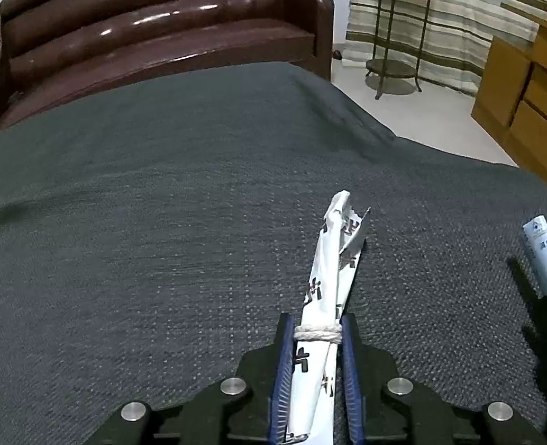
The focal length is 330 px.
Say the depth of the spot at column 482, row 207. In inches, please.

6.7 in

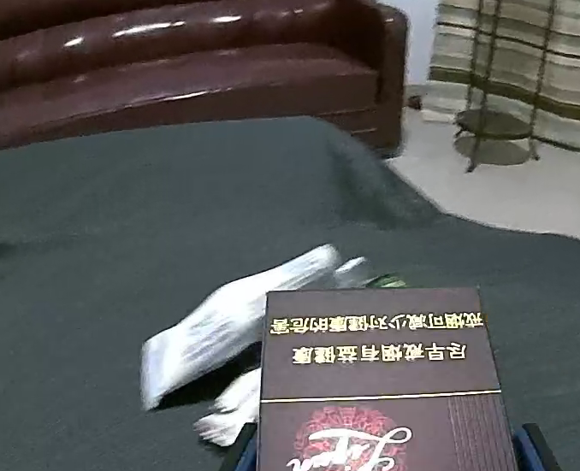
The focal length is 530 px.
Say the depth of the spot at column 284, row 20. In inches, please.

76.2 in

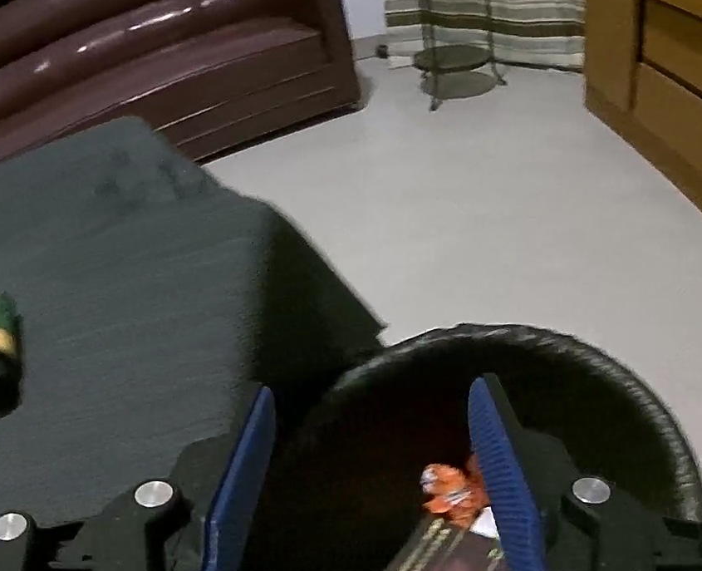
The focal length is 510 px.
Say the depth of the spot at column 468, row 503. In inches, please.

12.9 in

